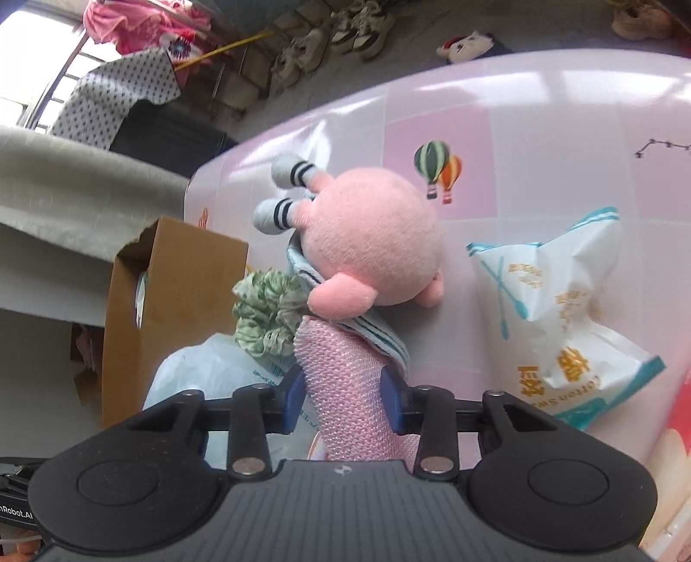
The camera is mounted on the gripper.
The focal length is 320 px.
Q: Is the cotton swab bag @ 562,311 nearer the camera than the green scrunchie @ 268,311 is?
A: yep
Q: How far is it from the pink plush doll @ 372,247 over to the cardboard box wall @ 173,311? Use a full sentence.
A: The estimated distance from the cardboard box wall @ 173,311 to the pink plush doll @ 372,247 is 24.2 cm.
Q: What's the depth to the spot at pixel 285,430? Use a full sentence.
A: From the viewpoint of this photo, the spot at pixel 285,430 is 9.0 cm away.
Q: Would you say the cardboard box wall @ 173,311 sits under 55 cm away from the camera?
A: yep
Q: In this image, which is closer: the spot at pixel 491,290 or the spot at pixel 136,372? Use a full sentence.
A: Out of the spot at pixel 491,290 and the spot at pixel 136,372, closest to the camera is the spot at pixel 491,290.
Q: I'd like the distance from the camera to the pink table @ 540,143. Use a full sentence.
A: The pink table @ 540,143 is at a depth of 17.4 cm.
